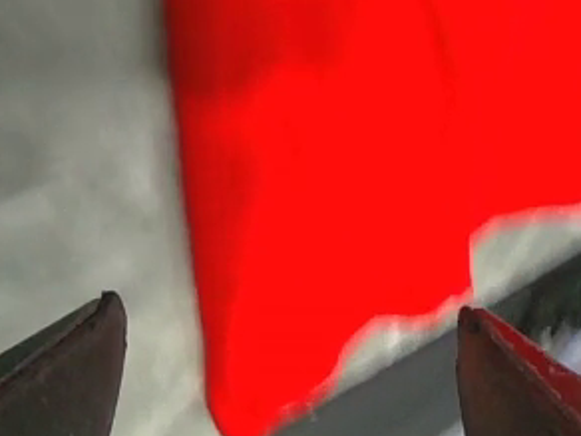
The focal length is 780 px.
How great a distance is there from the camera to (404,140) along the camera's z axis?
258 millimetres

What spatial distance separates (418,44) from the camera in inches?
9.23

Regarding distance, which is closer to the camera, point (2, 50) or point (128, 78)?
point (2, 50)

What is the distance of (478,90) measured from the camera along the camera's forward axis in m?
0.276

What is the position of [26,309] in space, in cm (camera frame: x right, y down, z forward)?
(-6.5, 2.3, 19.4)

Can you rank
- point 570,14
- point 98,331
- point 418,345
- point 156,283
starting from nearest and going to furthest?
1. point 98,331
2. point 156,283
3. point 570,14
4. point 418,345

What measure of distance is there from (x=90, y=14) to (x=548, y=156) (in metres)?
0.244

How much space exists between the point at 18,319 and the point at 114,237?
0.031 meters

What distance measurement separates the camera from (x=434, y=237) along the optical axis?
1.012ft

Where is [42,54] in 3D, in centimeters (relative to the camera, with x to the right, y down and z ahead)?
(-5.0, -3.3, 16.0)

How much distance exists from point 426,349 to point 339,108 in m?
0.213

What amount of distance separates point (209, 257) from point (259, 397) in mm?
79

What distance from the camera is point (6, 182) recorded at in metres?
0.171

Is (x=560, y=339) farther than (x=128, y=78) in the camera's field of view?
Yes

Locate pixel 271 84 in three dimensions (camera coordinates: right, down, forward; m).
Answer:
(-0.005, -0.033, 0.196)

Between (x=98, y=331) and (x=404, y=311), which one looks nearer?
(x=98, y=331)

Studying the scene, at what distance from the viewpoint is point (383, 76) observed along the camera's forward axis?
0.230 metres

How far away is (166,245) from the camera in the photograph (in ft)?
0.715

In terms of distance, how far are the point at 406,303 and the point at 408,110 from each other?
0.100 meters

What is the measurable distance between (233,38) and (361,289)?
0.442 feet

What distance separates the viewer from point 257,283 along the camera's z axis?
0.799 ft

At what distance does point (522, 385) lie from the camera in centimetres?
10.2

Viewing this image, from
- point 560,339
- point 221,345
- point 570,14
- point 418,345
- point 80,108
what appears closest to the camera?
point 80,108
